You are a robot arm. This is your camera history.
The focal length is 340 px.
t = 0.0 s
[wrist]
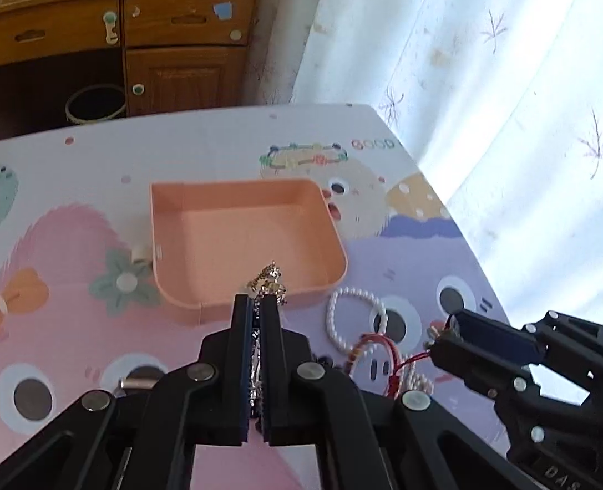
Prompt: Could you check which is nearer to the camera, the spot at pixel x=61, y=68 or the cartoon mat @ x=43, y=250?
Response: Pretty sure it's the cartoon mat @ x=43, y=250.

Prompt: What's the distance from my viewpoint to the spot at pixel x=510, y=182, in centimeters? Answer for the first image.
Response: Close to 36.4 cm.

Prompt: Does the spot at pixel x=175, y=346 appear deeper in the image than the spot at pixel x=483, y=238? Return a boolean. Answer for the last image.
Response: False

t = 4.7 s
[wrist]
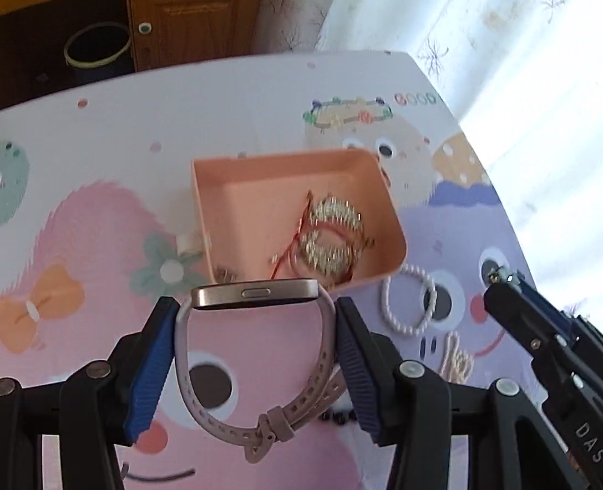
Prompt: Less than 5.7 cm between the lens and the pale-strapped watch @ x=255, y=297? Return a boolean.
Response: False

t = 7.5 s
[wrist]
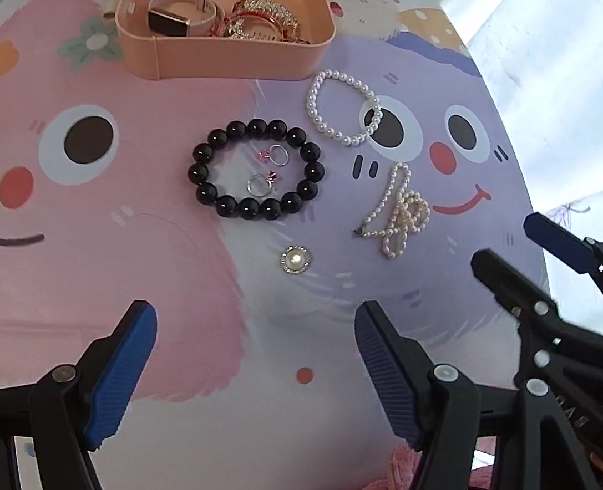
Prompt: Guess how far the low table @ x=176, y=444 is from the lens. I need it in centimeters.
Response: That's 19.5 cm.

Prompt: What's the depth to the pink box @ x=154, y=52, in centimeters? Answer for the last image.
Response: Around 20.4 cm.

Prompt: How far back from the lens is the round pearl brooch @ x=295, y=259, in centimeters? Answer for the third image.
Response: 23.9 cm or so.

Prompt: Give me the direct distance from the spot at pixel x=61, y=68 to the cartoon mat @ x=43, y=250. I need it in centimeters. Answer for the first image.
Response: 101.6 cm

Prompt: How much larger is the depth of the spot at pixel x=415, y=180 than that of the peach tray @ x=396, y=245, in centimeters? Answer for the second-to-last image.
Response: The spot at pixel x=415, y=180 is farther by 7.8 cm.

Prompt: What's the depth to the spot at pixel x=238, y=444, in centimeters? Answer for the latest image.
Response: It's roughly 20.7 cm from the lens.

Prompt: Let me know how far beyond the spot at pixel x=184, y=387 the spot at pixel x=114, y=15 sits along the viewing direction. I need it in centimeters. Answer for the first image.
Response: Around 51.1 cm, I think.

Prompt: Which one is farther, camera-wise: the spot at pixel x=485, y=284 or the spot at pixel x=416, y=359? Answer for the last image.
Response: Farther: the spot at pixel x=485, y=284

